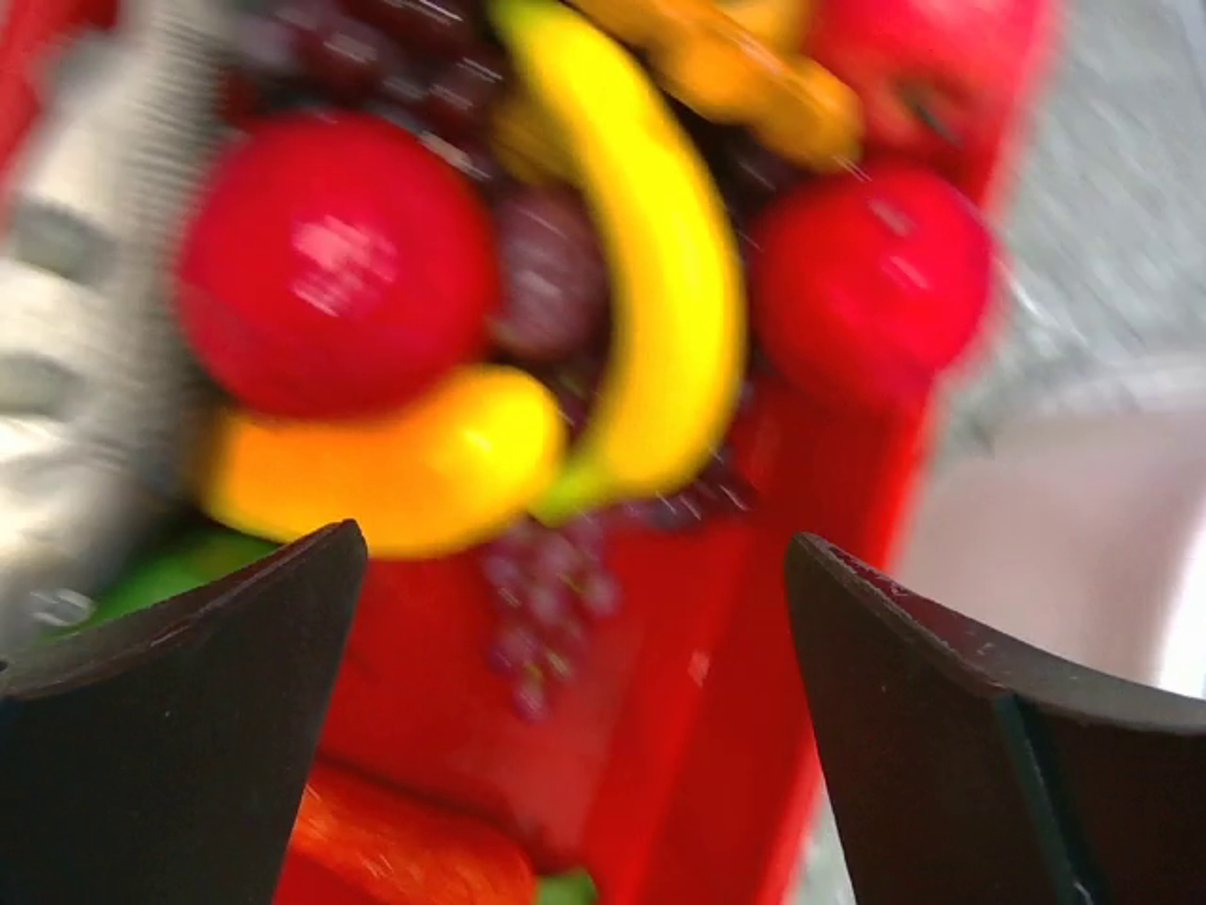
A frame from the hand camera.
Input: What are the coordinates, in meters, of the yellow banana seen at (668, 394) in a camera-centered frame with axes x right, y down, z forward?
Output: [0.020, -0.018, 0.219]
